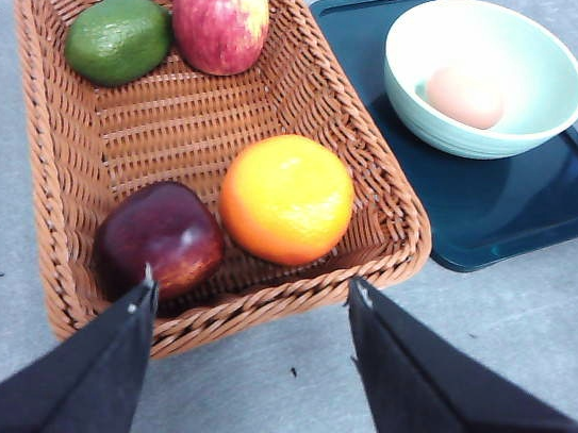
Ignore everything else; how wide is the dark purple fruit located at [162, 228]?
[A] 6.5 centimeters
[B] 3.3 centimeters
A

How long does the green lime-like fruit located at [119, 38] measure from end to end?
[A] 5.1 centimeters
[B] 7.9 centimeters
B

How wide is the orange from the gripper's point of view?
[A] 7.3 centimeters
[B] 2.8 centimeters
[C] 4.5 centimeters
[D] 11.8 centimeters
A

The orange and the green lime-like fruit located at [119, 38]: which one is nearer to the camera?
[A] the green lime-like fruit
[B] the orange
B

